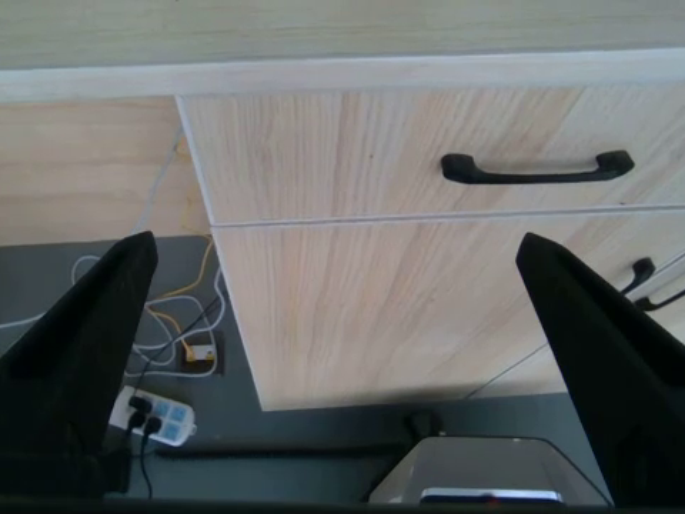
Distance between the spot at (578,160) and the spot at (203,361) please
Give it in mm. Digits only. 868
Depth of the spot at (194,96) from the viewer, in mm? Digits only. 244
Is the spot at (213,176) or the spot at (313,53) the nearer one? spot at (313,53)
